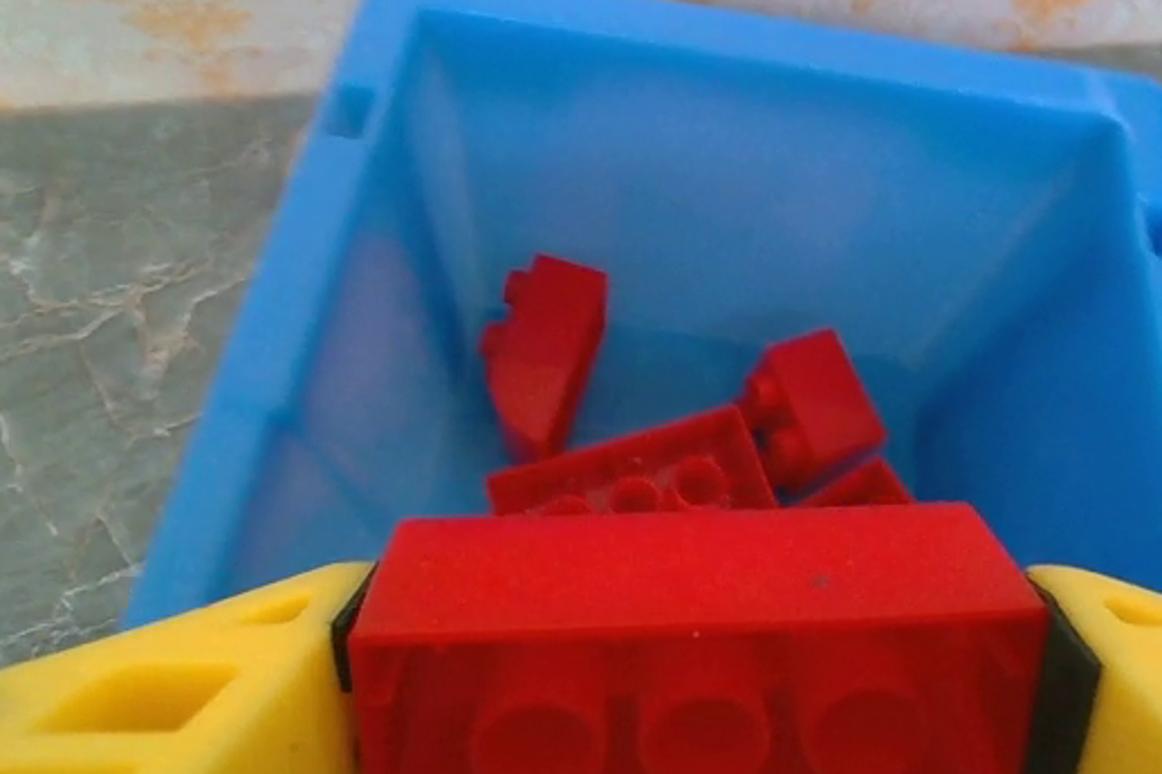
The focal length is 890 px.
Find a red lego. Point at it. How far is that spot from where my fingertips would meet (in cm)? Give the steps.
Where the fingertips would meet: pixel (702, 613), depth ≈ 9.4 cm
Red lego: pixel (750, 665), depth ≈ 7.5 cm
Forward = object depth - fingertip depth = 7.5 - 9.4 = -1.9 cm
Right of the fingertips ≈ 0.4 cm
Down from the fingertips ≈ -0.3 cm
Straight-line distance = sqrt(forward^2 + right^2 + down^2) = sqrt((-1.9)^2 + 0.4^2 + (-0.3)^2) = 2.0 cm
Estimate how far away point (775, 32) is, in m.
0.165
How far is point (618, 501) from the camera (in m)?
0.199
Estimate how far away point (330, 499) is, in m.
0.146
